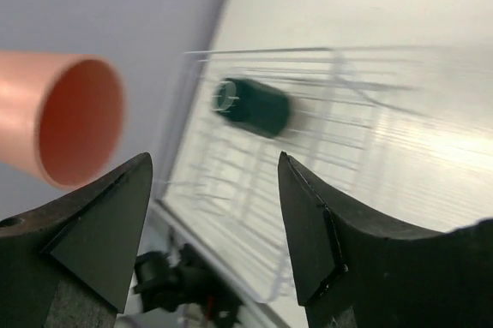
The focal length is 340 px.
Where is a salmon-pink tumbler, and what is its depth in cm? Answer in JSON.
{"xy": [69, 117], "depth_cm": 25.2}
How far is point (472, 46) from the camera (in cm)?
37.3
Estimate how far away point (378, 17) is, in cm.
47.8
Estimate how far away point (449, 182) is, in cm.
35.9
